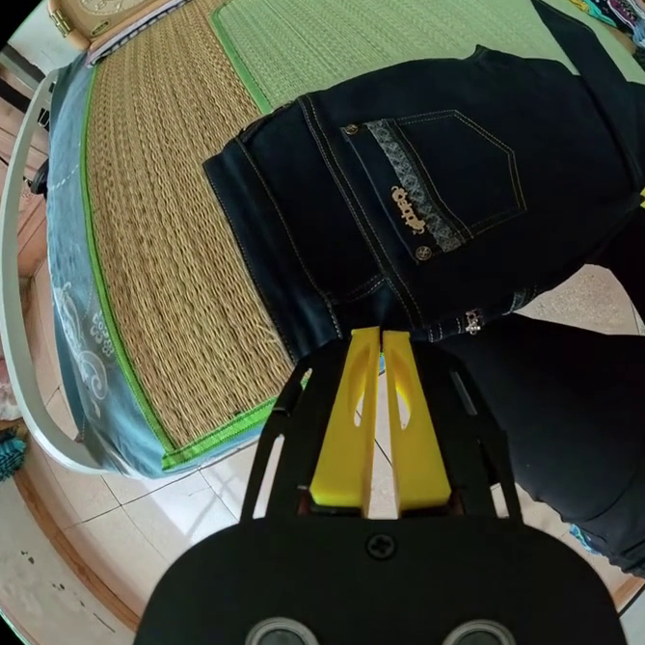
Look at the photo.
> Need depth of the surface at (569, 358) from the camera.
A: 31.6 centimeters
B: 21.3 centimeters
B
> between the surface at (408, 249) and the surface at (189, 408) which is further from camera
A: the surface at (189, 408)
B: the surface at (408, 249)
A
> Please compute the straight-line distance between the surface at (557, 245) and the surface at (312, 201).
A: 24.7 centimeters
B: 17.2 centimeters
A
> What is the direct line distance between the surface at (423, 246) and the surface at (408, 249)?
1.4 centimeters
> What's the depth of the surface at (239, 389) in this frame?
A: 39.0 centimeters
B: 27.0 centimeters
B
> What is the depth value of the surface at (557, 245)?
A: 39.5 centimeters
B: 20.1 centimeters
B
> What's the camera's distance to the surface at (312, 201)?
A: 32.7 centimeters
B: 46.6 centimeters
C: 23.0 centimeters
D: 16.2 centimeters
C
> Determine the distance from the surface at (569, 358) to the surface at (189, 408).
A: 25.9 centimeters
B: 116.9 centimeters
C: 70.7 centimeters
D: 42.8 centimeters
D
